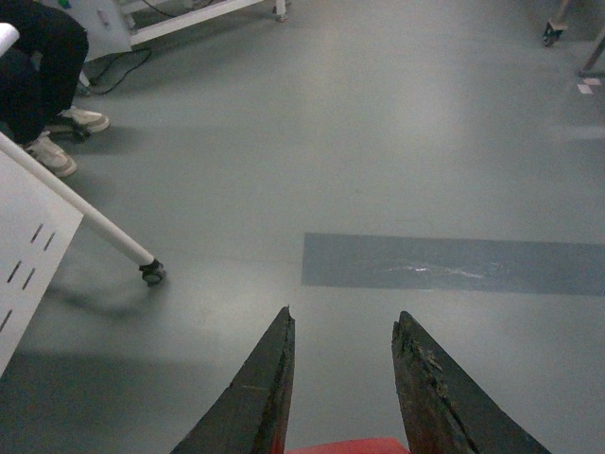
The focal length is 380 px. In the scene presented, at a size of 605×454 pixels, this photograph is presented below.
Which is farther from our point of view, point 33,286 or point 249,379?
point 33,286

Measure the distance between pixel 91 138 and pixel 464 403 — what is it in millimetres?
1806

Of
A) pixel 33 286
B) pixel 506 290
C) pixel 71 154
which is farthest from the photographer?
pixel 71 154

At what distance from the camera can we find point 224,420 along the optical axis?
0.210 ft

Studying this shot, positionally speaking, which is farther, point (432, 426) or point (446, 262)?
point (446, 262)

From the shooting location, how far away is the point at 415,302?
111.0 centimetres

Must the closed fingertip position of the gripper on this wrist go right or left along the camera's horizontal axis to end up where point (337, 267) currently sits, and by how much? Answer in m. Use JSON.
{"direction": "right", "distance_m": 0.081}

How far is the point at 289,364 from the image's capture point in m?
0.093

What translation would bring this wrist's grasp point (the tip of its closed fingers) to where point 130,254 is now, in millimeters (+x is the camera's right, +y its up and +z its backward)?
(-498, -27, -941)

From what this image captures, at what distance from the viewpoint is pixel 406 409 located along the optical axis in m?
0.090

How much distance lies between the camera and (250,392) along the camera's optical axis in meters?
0.070

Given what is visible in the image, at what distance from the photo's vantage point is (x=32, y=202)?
0.787 metres

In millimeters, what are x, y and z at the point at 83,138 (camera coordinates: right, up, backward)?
(-912, 402, -1528)

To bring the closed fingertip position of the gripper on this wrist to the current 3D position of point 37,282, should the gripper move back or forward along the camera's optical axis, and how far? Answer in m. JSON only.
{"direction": "forward", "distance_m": 0.686}

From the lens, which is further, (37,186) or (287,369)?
(37,186)

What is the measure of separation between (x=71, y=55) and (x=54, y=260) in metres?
0.809

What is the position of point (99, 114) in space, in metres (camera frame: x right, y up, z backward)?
(-0.861, 0.506, -1.554)

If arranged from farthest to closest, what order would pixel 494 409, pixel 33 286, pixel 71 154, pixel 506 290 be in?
pixel 71 154 → pixel 506 290 → pixel 33 286 → pixel 494 409

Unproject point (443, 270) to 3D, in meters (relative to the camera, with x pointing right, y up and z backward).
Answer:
(0.421, -0.103, -1.168)

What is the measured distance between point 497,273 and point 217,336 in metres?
0.858

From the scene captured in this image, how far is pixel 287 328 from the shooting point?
90mm

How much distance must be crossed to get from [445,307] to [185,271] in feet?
2.611

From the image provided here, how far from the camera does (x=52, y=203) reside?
2.717ft

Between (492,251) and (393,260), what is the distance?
32.0 centimetres

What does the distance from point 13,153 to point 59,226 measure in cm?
17.0

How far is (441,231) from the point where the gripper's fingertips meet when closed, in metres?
1.226

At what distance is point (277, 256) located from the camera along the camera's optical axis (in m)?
1.208
